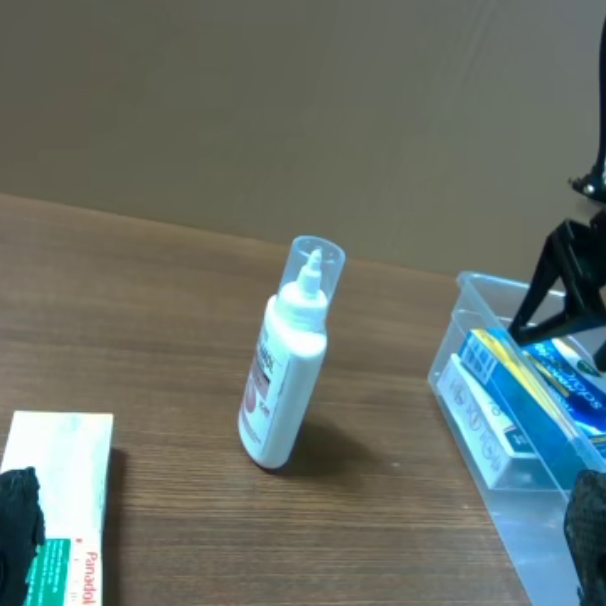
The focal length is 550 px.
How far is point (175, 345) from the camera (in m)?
0.412
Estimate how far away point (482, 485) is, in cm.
36.1
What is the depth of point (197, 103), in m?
0.529
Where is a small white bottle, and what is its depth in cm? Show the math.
Pixel: (293, 339)
Opposite edges: (258, 344), (322, 360)
Apparent size = √((322 − 258)² + (360 − 344)²) = 66 px
Physical size ≈ 3.7 cm
Distance = focal length × physical size ÷ apparent size = 550 × 3.7 ÷ 66 = 30.8 cm
